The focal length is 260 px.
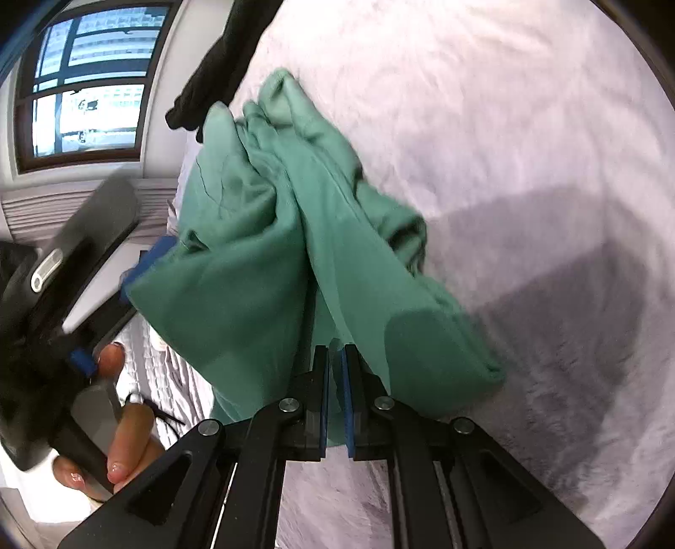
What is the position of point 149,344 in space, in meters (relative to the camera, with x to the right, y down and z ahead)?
(-1.180, 0.370, 1.358)

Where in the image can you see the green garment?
(295, 237)

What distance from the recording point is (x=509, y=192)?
8.0 cm

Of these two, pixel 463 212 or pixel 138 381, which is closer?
pixel 463 212

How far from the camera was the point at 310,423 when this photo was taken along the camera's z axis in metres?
0.07

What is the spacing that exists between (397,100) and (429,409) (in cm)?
16.3

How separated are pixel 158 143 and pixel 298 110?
1.98 meters

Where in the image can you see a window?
[85,80]

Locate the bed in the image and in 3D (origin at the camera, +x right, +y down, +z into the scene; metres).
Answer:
(527, 169), at (0.076, -0.046, 0.072)

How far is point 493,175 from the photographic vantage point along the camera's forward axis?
8.5 centimetres

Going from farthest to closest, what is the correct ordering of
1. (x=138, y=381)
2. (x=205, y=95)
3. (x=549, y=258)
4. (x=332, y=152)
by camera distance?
(x=138, y=381)
(x=205, y=95)
(x=332, y=152)
(x=549, y=258)

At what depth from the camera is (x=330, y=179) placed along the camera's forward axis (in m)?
0.14

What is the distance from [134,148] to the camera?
54.87 inches

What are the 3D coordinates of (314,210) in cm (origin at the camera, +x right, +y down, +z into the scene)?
(-1.0, -4.3, 14.2)

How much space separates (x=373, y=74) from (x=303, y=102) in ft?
0.21

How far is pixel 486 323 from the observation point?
3.62 inches

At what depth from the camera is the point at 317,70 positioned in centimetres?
18.0

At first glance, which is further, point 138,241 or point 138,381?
point 138,241

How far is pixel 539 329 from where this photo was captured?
7.4cm

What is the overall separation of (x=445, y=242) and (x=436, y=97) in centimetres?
7.8
